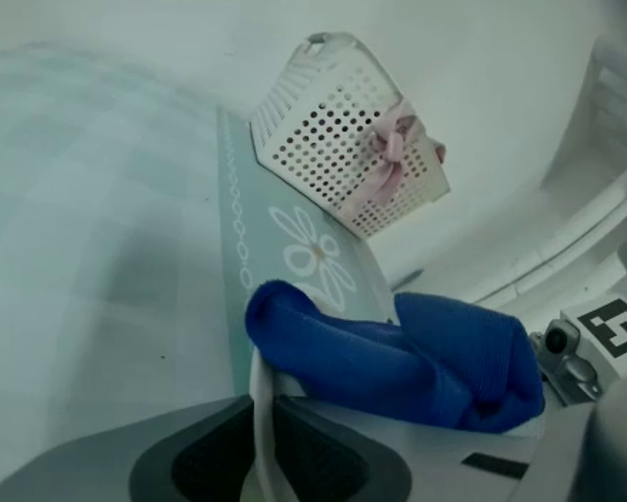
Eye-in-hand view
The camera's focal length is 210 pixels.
Input: From the camera, how far is the spot at pixel (122, 273)?
Output: about 8 cm
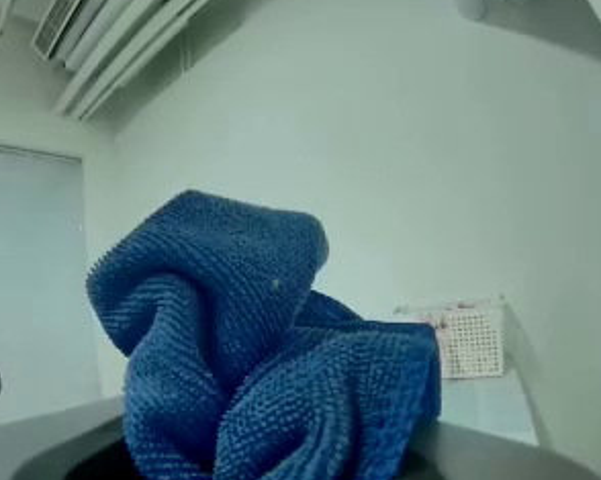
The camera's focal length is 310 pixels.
Input: From the camera, how far is the spot at pixel (387, 115)?
Output: about 124 cm
